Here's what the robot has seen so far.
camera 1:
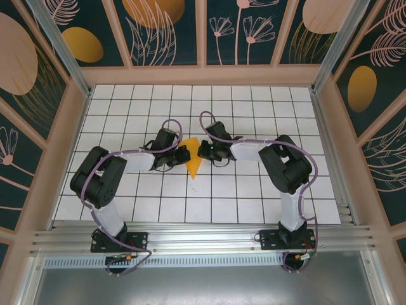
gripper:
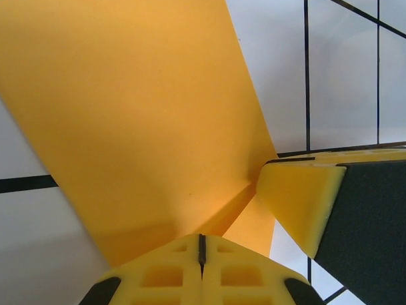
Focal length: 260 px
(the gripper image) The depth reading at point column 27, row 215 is 7.7 centimeters.
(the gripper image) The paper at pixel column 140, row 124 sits 9.7 centimeters from the camera.
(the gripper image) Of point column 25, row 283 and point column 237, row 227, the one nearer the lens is point column 25, row 283.
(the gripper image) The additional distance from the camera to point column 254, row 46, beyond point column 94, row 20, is 4.5 centimeters.
